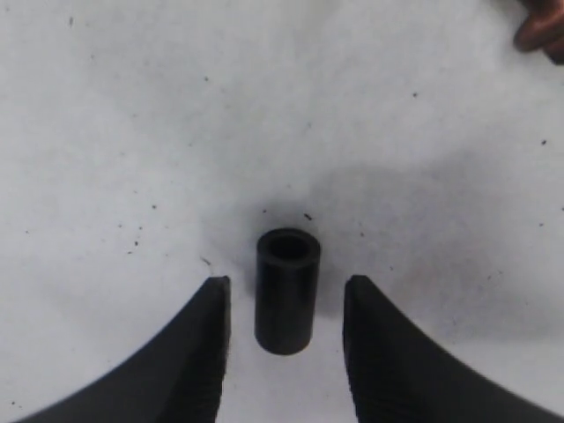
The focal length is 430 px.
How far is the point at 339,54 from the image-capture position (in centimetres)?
10.1

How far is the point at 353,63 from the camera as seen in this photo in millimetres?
102

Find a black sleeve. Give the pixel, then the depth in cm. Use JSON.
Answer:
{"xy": [285, 304], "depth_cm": 11.7}

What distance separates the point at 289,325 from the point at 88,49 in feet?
0.290

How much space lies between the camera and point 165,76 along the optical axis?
108 millimetres

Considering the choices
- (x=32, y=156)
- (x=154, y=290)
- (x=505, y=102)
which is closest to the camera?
(x=505, y=102)

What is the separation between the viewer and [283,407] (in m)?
0.172

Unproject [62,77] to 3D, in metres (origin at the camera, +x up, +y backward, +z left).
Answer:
(0.029, -0.111, 0.057)

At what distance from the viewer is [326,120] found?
11.0cm

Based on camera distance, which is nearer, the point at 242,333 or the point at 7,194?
the point at 7,194

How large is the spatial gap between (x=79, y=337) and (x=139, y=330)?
0.98 inches

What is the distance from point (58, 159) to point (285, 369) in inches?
4.14

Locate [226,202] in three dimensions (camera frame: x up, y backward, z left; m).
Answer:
(-0.003, -0.125, 0.017)

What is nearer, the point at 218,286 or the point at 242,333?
the point at 218,286

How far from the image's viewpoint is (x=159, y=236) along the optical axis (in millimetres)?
134

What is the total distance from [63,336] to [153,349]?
0.340 ft

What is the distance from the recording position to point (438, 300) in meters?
0.136

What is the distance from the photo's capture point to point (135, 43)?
104 mm
